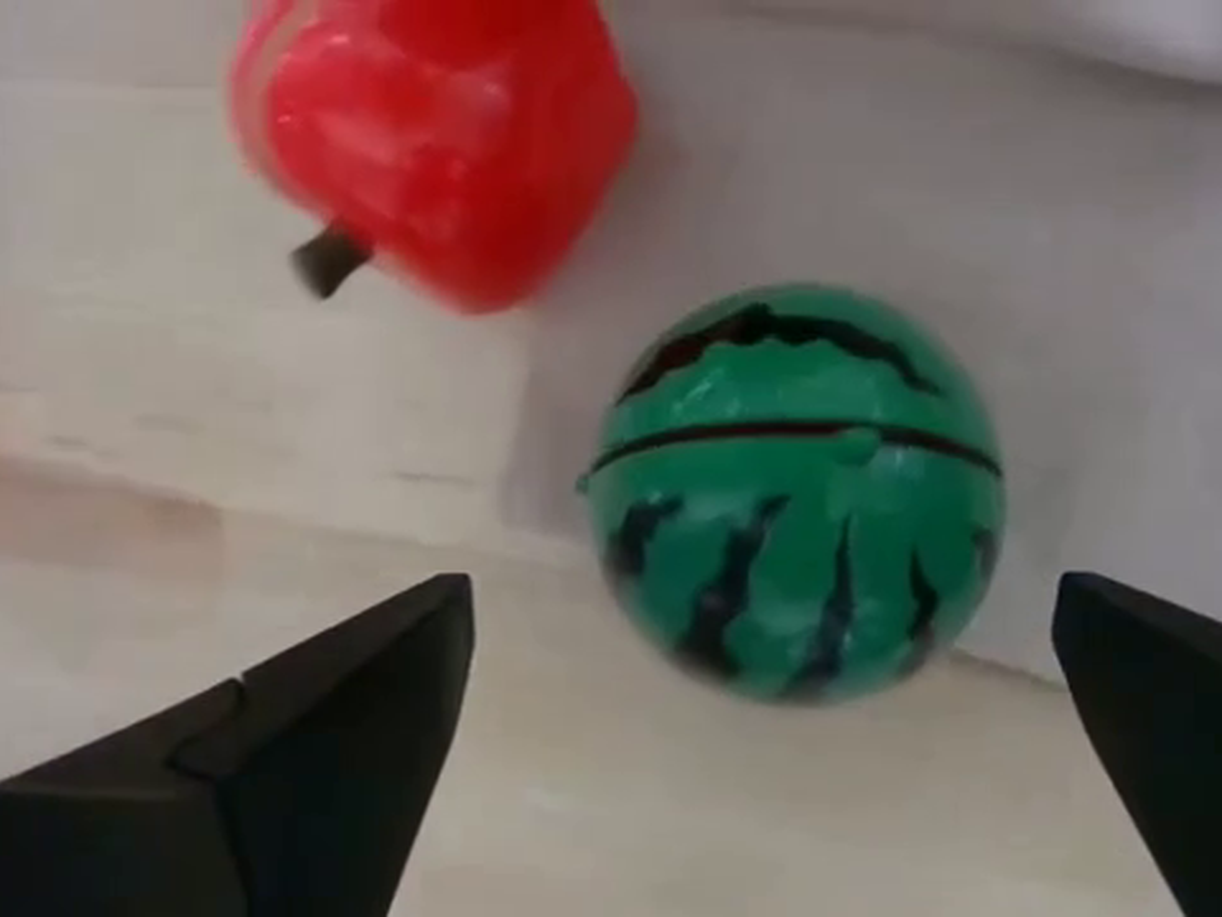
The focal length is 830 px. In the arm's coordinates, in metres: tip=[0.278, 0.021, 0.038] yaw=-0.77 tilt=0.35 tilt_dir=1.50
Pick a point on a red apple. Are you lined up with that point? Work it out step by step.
Red apple: pixel (441, 141)
Where the gripper would land: (783, 606)
Gap right in the picture ≈ -0.052 m
Gap up in the picture ≈ 0.065 m
Picture right, in the arm's axes = (cos(yaw), sin(yaw)) = (cos(-0.77), sin(-0.77)) = (0.718, -0.696)
Picture up, in the arm's axes = (-sin(yaw), cos(yaw)) = (0.696, 0.718)
Move = gap right * picture right + gap up * picture up = -0.052 * (0.718, -0.696) + 0.065 * (0.696, 0.718) = (0.008, 0.083) m
Goal = tip + move = (0.278, 0.021) + (0.008, 0.083) = (0.286, 0.104) m
Distance to move = sqrt(0.008^2 + 0.083^2) = 0.083 m
Lined up (within 0.02 m)? 0.083 >= 0.02, so no
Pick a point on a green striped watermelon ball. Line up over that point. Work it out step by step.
Green striped watermelon ball: pixel (798, 490)
Where the gripper would land: (783, 606)
Gap right in the picture ≈ 0.002 m
Gap up in the picture ≈ 0.016 m
Picture right, in the arm's axes = (cos(yaw), sin(yaw)) = (cos(-0.77), sin(-0.77)) = (0.718, -0.696)
Picture up, in the arm's axes = (-sin(yaw), cos(yaw)) = (0.696, 0.718)
Move = gap right * picture right + gap up * picture up = 0.002 * (0.718, -0.696) + 0.016 * (0.696, 0.718) = (0.013, 0.010) m
Goal = tip + move = (0.278, 0.021) + (0.013, 0.010) = (0.291, 0.031) m
Distance to move = sqrt(0.013^2 + 0.010^2) = 0.016 m
Lined up before moving (within 0.02 m)? 0.016 < 0.02, so yes
